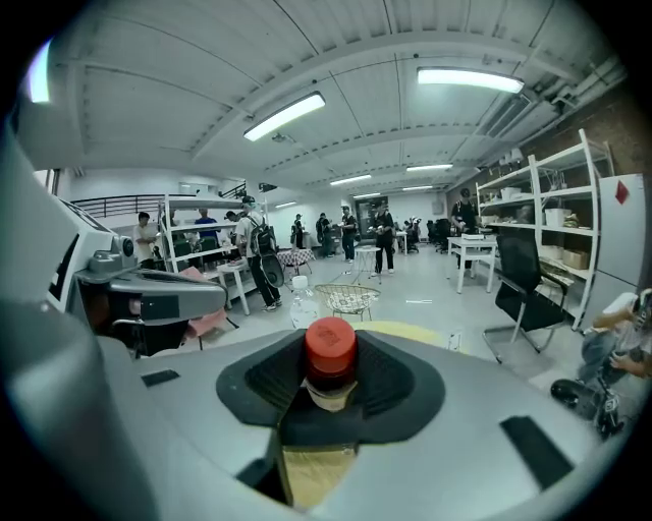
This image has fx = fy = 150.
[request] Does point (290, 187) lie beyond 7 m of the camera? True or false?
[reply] False
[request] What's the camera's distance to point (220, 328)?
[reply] That's 1.8 m.
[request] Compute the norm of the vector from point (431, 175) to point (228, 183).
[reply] 9.1 m
